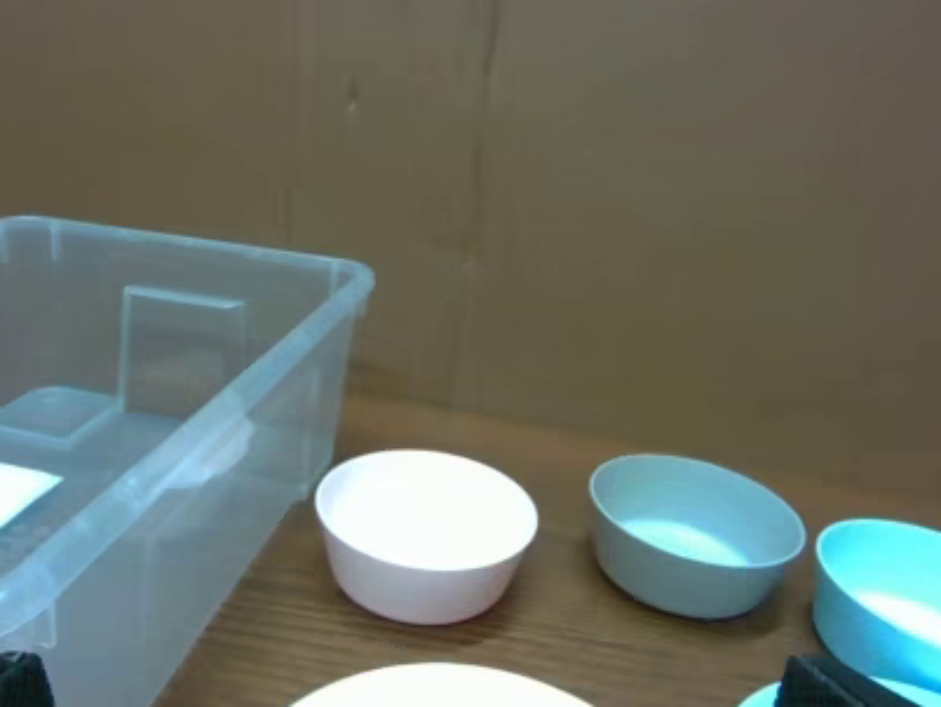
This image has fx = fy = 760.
If this photo were rotated a quarter turn clockwise, which part would the bowl near [698, 532] end up in, top or bottom? Answer in JSON.

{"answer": "bottom"}

Which direction, left or right, would you tug the bowl near [698, 532] to get it farther from the middle of the image? Answer in JSON.

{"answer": "right"}

